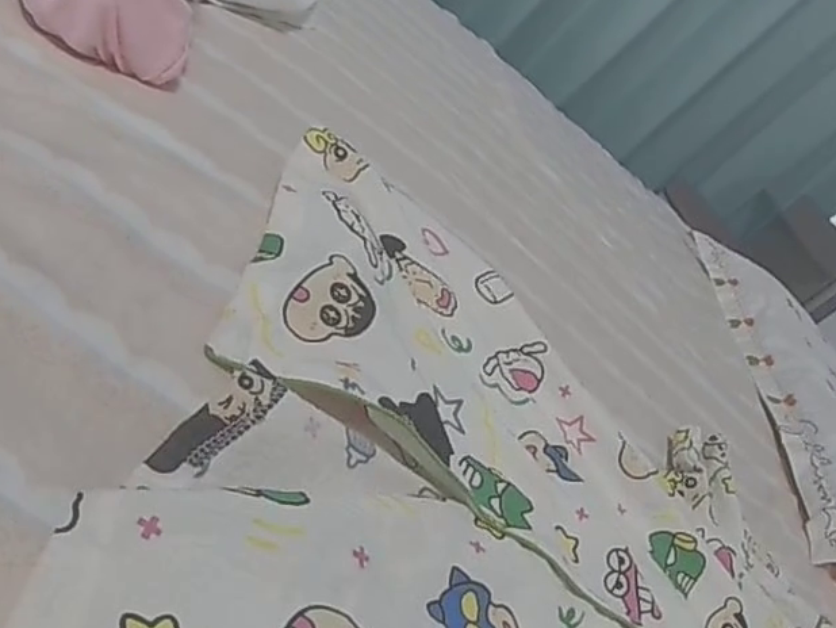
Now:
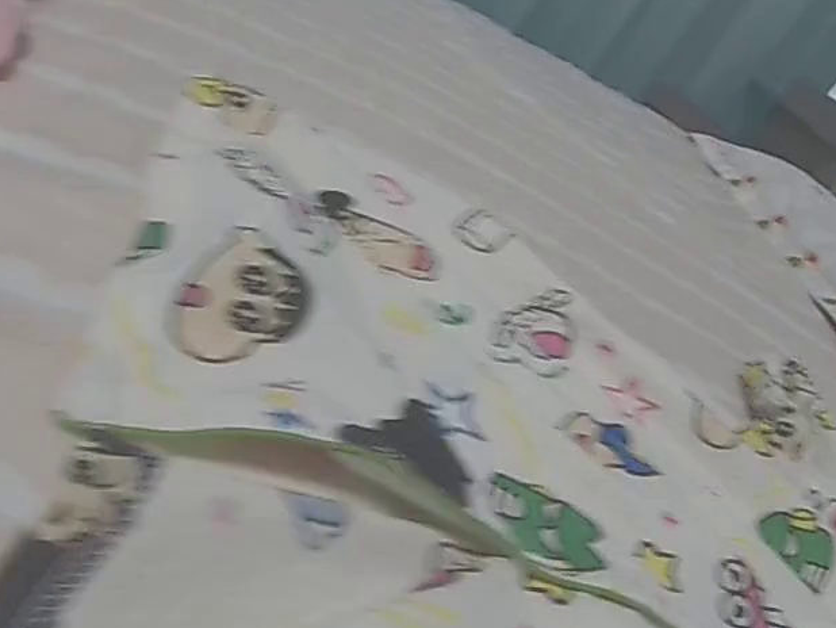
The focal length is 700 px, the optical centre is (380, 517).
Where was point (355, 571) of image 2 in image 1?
[371, 483]
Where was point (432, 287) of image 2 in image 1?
[448, 322]
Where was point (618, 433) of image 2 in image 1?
[560, 452]
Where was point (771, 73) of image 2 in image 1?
[782, 189]
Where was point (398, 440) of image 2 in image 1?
[413, 415]
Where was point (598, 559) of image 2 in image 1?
[526, 523]
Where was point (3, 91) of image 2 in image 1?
[169, 101]
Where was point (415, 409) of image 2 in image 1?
[426, 399]
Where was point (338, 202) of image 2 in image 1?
[395, 245]
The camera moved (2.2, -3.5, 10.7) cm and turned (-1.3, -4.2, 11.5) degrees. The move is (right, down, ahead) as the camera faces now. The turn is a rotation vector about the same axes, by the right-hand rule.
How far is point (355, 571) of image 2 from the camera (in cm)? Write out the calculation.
In image 1: (371, 483)
Lens distortion: small
Corrected for the turn = (371, 483) rotated by (1.3, 4.2, -11.5) degrees = (414, 464)
Shift in y = 464 - 571 = -107 px
Pixels from centre = 464 - 517 = -53 px
Depth = (focal length * move down - pixels from centre * move ahead) / shift = (700 * (-3.5) - (-53) * 10.7) / (-107) = (-2450 - (-567.1)) / (-107) = -1882.9 / (-107) = 17.6 cm
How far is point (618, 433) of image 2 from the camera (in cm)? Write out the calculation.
In image 1: (560, 452)
Lens distortion: too large to triangulate
Depth by eye ≈ 29.4 cm
